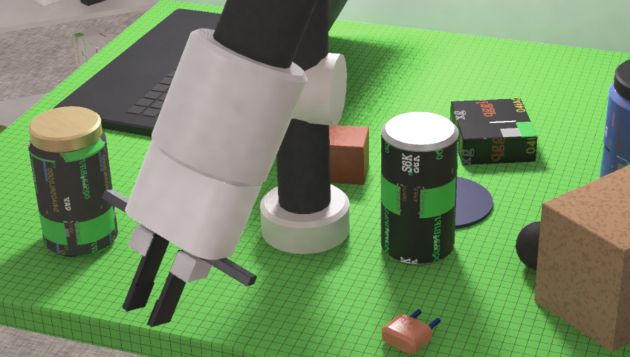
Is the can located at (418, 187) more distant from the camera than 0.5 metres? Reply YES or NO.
YES.
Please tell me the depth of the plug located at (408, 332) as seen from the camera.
Approx. 0.958 metres.
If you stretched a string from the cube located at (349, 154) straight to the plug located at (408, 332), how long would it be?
Approx. 0.264 metres.
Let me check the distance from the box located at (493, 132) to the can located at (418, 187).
Approx. 0.220 metres.
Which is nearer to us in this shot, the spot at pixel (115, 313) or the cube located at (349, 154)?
The spot at pixel (115, 313).
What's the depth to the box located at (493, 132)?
Approx. 1.216 metres.
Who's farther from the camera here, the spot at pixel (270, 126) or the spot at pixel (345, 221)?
The spot at pixel (345, 221).
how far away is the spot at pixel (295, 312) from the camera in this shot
Approx. 1.014 metres.
